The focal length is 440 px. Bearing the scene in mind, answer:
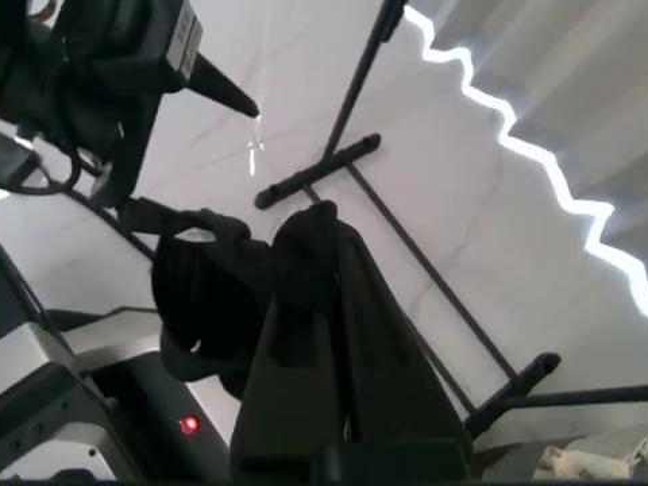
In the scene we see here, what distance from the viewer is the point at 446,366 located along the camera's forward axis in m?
1.071

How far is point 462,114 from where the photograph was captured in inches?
52.87

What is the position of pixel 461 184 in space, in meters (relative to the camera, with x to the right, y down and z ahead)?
(0.383, -0.167, 1.266)

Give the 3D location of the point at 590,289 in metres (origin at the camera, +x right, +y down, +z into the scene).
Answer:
(0.703, 0.123, 1.210)

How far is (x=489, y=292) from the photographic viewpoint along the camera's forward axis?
1167 mm

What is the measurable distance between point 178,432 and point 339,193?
28.57 inches

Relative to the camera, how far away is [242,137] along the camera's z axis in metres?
1.170

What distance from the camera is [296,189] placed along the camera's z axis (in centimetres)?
113.5

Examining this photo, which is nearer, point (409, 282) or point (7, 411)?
point (7, 411)

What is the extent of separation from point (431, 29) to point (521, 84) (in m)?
0.328

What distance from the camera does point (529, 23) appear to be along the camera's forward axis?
3.582 feet

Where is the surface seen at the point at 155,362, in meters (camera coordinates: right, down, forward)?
(-0.272, 0.193, 0.682)

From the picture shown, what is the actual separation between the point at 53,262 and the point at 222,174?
0.452 m

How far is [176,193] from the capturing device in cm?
106.4

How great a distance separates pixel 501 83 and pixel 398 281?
2.120 feet

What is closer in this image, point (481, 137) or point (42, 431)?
point (42, 431)

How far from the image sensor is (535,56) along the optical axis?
3.749 feet

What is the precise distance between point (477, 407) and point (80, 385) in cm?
89.2

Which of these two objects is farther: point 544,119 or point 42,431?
point 544,119

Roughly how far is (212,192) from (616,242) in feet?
3.508

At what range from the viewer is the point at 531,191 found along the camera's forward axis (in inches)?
50.54
